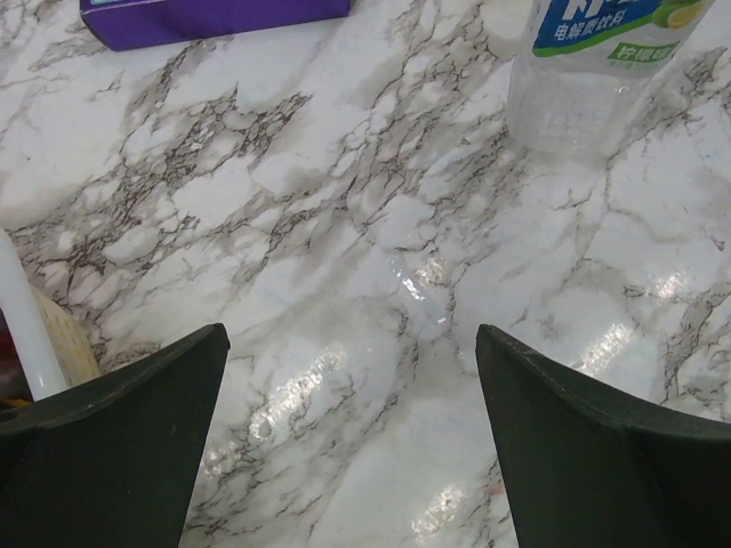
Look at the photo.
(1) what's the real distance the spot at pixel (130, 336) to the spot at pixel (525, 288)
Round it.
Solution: 26 cm
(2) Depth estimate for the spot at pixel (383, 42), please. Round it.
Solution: 34 cm
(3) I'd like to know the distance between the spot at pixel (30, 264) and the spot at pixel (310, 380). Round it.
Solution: 21 cm
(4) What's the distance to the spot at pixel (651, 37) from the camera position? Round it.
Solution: 18 cm
